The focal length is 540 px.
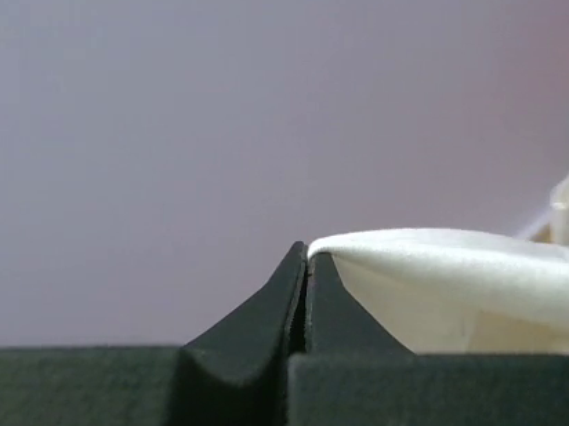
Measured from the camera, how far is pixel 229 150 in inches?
27.15

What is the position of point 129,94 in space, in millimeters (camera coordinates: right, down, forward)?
(-181, -140, 645)

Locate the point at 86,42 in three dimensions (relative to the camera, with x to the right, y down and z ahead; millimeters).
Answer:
(-222, -193, 618)

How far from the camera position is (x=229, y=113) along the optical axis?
676 mm

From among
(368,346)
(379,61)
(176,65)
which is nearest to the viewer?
(368,346)

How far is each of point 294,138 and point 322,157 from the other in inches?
1.83

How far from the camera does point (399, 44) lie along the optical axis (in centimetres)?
69.7

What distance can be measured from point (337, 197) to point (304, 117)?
12.0 cm

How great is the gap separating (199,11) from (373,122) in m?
0.262

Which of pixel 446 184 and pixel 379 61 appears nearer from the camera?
pixel 379 61

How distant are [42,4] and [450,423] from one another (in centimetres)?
67.3

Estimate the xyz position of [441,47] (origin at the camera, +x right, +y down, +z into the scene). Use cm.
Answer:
(21.3, -22.5, 71.0)

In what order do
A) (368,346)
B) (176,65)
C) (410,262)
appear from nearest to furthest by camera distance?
(368,346) → (410,262) → (176,65)

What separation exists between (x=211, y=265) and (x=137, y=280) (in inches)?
3.73

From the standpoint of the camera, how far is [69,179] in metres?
0.658

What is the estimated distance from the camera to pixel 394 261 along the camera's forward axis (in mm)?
148

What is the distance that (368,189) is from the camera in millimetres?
746

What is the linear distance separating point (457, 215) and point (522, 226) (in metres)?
0.121

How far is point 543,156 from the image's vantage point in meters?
0.794

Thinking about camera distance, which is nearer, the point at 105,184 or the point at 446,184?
the point at 105,184

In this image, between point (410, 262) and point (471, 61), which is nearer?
point (410, 262)

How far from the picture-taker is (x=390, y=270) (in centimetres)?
14.8

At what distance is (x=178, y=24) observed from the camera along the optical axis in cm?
63.4
